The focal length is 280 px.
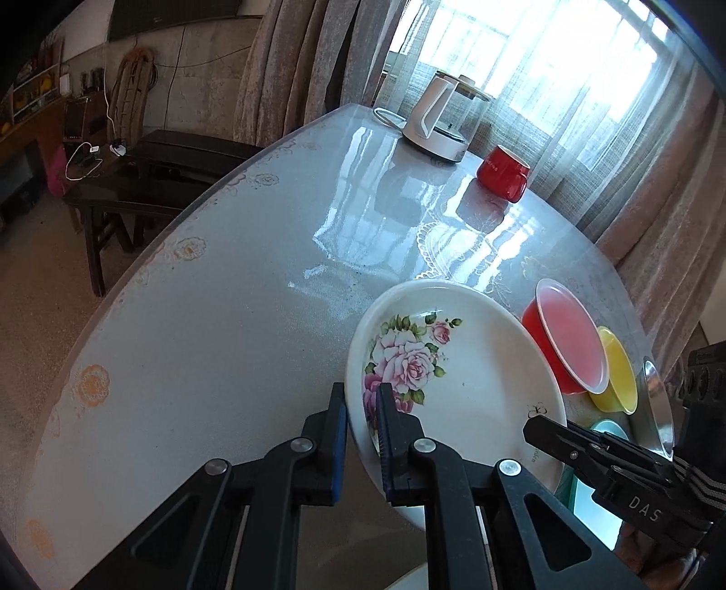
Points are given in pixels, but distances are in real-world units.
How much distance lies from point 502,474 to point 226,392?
13.6cm

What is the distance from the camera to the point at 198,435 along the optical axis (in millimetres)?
118

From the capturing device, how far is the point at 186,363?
0.448 feet

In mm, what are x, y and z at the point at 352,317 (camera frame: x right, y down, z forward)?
(-6, 1, 191)

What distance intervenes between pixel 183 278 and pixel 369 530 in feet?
0.643

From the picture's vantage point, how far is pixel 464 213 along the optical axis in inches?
13.81

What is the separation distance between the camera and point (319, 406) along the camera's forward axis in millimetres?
151

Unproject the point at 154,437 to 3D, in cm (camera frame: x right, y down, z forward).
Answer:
(-11.0, 6.4, 10.7)

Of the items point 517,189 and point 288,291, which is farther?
point 517,189

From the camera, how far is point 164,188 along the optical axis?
0.683 metres

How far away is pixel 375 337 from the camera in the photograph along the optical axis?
0.470ft

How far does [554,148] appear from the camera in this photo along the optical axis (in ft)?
2.177

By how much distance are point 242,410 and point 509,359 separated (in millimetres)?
173

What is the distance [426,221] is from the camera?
0.976 feet

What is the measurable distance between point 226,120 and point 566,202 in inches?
58.10

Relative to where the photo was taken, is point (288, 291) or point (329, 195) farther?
point (329, 195)

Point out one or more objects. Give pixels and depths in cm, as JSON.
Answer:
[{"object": "floral plate", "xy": [458, 377], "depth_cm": 16.1}]

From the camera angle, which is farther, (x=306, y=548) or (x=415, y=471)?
(x=306, y=548)
